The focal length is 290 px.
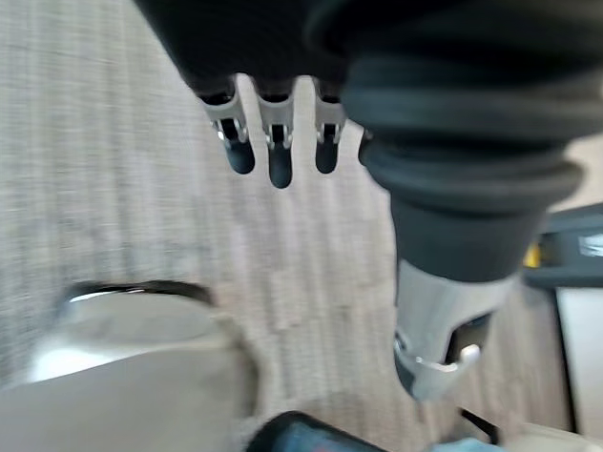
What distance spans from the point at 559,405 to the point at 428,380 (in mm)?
1943

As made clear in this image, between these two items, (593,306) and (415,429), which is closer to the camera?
(415,429)

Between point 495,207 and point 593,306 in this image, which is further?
point 593,306

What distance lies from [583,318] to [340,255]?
129.9 cm

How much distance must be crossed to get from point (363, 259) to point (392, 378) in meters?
0.30

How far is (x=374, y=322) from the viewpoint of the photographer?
0.69 metres

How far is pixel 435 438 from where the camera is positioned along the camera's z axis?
760 millimetres

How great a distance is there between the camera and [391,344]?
2.332 ft

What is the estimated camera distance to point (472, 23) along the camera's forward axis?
3.7 centimetres

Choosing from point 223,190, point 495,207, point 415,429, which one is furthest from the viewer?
point 415,429

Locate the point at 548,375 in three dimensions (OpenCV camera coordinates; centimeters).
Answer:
(112.8, 68.2, 125.4)

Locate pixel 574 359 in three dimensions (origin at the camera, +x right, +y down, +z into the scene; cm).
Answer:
(122.7, 60.1, 122.5)

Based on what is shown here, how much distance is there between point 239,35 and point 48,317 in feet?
1.38

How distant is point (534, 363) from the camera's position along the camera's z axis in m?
1.21

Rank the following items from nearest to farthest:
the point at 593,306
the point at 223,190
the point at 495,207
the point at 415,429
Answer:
the point at 495,207, the point at 223,190, the point at 415,429, the point at 593,306

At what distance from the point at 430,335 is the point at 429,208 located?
0.102ft

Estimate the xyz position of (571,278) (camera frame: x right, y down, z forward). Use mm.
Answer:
(979, 192, 1006)

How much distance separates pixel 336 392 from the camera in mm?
585

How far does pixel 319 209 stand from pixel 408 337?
0.58 meters

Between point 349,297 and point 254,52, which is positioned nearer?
point 254,52

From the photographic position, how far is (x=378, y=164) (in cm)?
5.9

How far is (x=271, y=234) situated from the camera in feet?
1.83

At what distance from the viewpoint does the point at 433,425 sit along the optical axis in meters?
0.76
